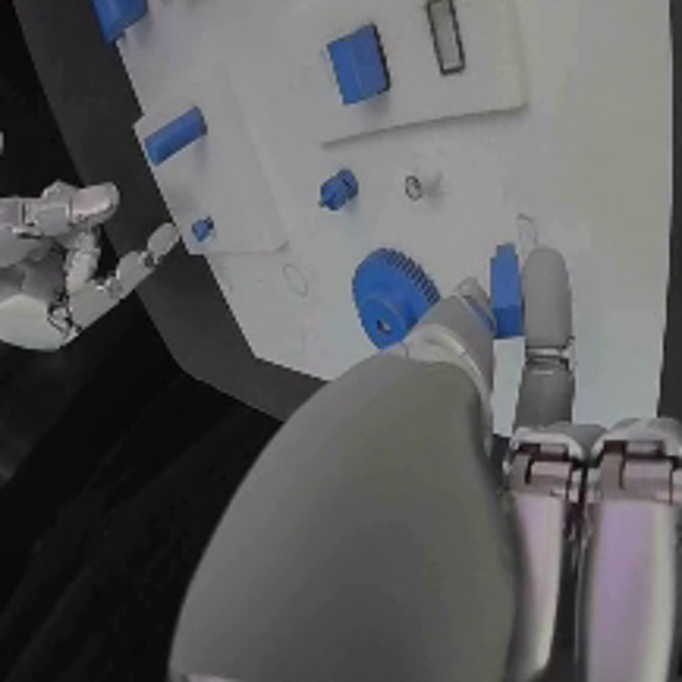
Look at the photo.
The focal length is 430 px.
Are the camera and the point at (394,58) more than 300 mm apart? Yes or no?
No.
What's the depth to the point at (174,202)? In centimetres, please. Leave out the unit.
35.9
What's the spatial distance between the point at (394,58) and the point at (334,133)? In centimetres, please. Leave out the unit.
5.4
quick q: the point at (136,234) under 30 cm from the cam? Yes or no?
No.
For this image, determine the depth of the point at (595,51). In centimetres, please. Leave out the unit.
11.7
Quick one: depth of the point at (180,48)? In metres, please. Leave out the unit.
0.273
